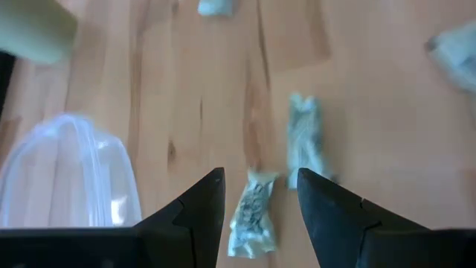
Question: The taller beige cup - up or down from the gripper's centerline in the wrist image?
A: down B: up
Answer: B

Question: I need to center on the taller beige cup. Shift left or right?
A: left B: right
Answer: A

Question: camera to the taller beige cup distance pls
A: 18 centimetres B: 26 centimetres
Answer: B

